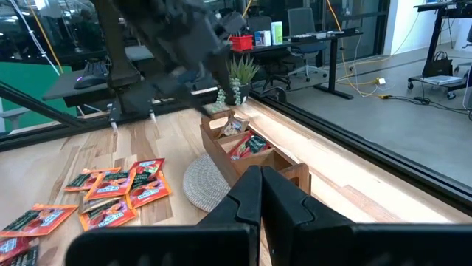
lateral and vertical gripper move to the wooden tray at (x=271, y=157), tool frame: Right by 1.3 in, down by 4.0 in.
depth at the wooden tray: 14.0 in.
